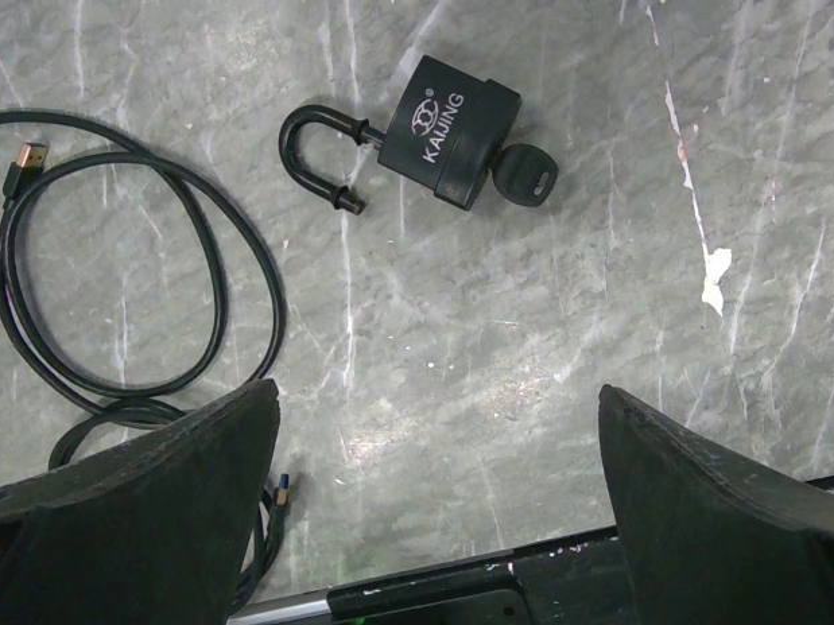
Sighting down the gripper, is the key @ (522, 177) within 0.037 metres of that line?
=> no
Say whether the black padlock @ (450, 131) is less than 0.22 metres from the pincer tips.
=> yes
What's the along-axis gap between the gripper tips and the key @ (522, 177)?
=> around 14.0 centimetres
